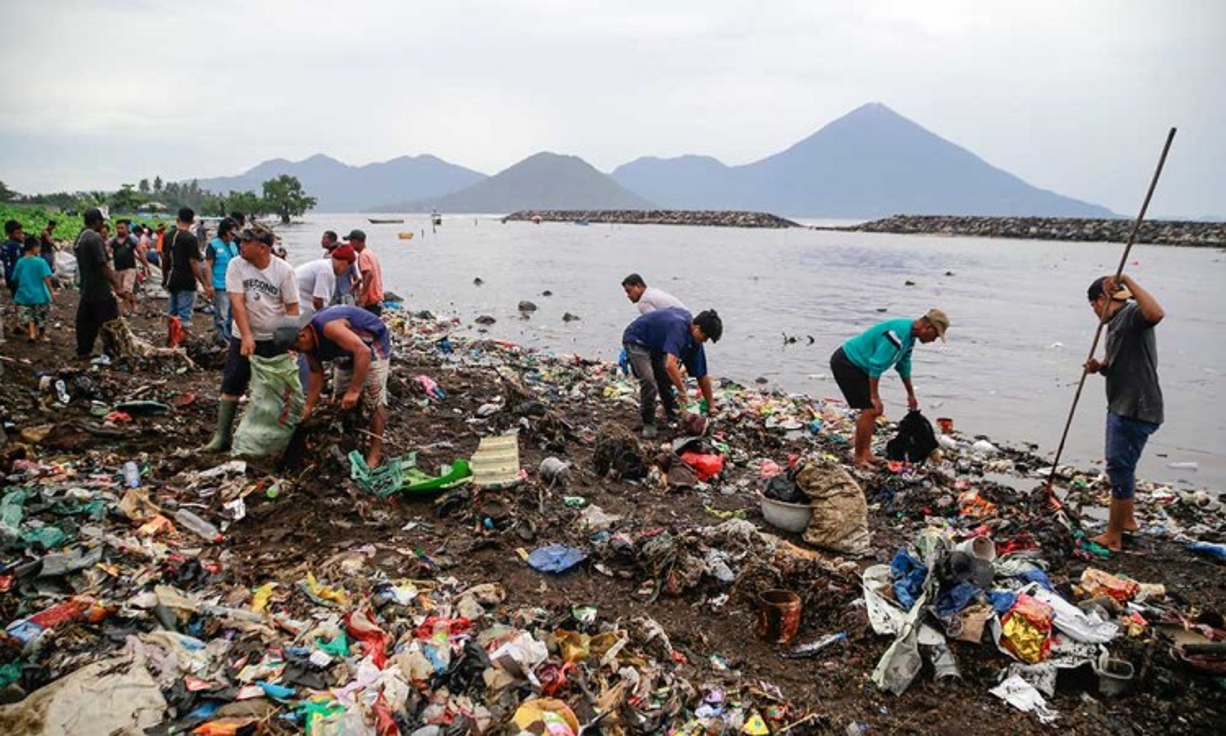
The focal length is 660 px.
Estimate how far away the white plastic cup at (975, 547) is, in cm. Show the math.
Endpoints: (956, 544), (994, 561)
True size ≈ 25.7 cm
Apparent size = sqrt((994 - 956)^2 + (561 - 544)^2) = 42 px
Depth = focal length * true size / apparent size = 660 * 25.7 / 42 = 403.9 cm
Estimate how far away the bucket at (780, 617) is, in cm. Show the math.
Endpoints: (780, 589), (780, 644)
True size ≈ 32.6 cm
Apparent size = 644 - 589 = 55 px
Depth = focal length * true size / apparent size = 660 * 32.6 / 55 = 391.2 cm
